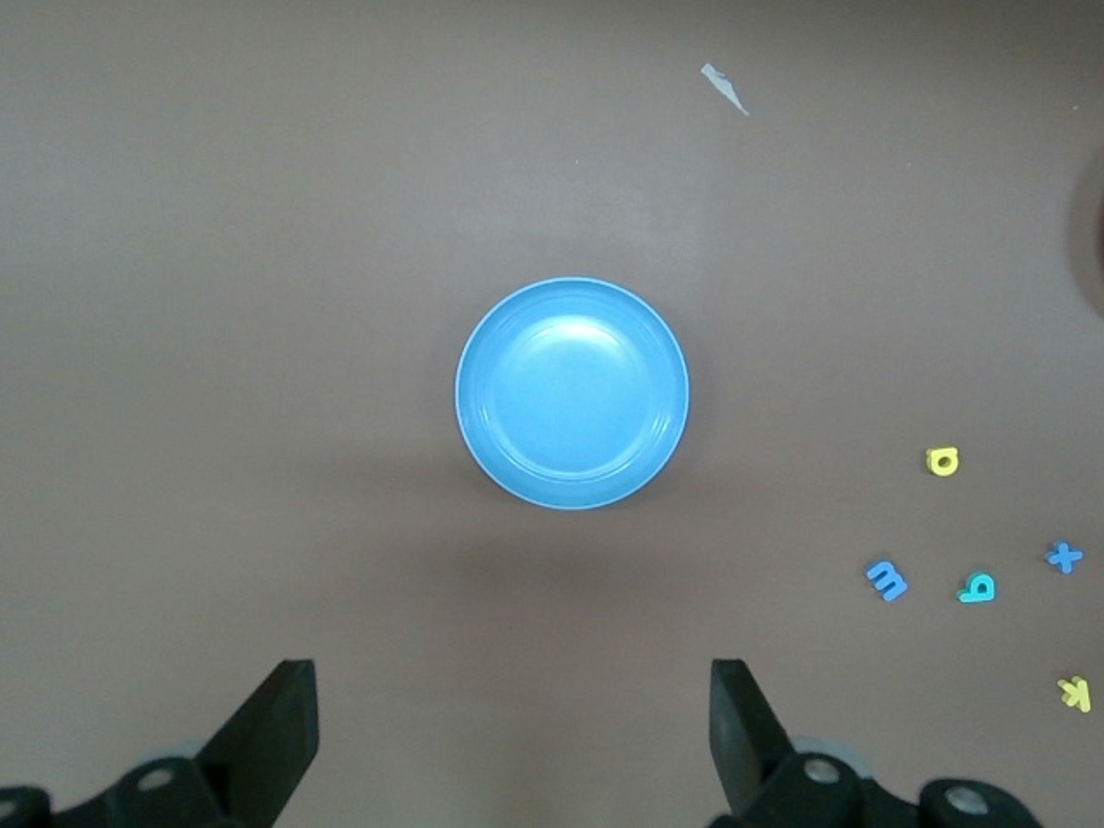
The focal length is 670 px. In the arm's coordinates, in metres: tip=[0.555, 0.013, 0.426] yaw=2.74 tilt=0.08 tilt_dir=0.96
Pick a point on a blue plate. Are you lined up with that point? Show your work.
Blue plate: at (570, 394)
Spot straight below the gripper: (553, 412)
Offset right in the picture ≈ 0.014 m
Offset up in the picture ≈ 0.015 m
Picture right, in the arm's axes = (cos(yaw), sin(yaw)) = (cos(2.74), sin(2.74)) = (-0.920, 0.391)
Picture up, in the arm's axes = (-sin(yaw), cos(yaw)) = (-0.391, -0.920)
Move = offset right × picture right + offset up × picture up = 0.014 × (-0.920, 0.391) + 0.015 × (-0.391, -0.920) = (-0.019, -0.008) m
Goal = tip + move = (0.555, 0.013) + (-0.019, -0.008) = (0.536, 0.005) m
Length of the move = √((-0.019)² + (-0.008)²) = 0.021 m
Lined up (within 0.02 m)? 0.021 ≥ 0.02, so no
